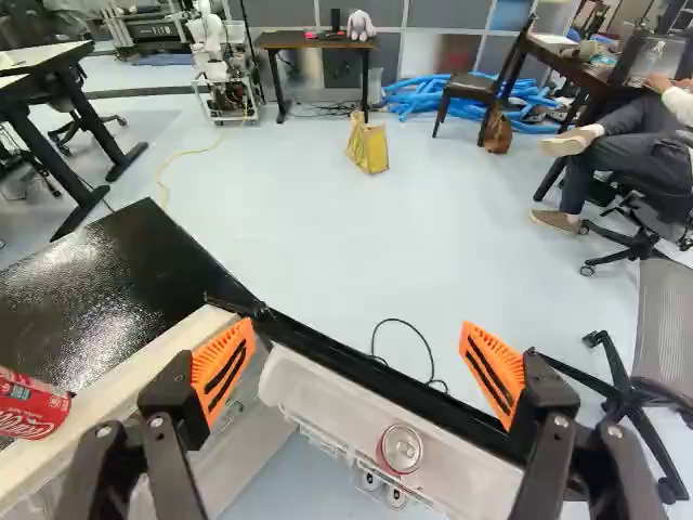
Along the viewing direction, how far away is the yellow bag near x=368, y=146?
Around 1.94 m.
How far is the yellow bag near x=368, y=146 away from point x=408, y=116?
Around 1.25 m.
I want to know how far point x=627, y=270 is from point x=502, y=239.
Around 0.72 m.
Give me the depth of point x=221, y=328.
Around 0.37 m.
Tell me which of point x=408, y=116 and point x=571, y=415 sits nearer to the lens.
Point x=571, y=415.
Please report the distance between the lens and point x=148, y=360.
Around 0.33 m.
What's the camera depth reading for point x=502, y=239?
Around 1.63 m.
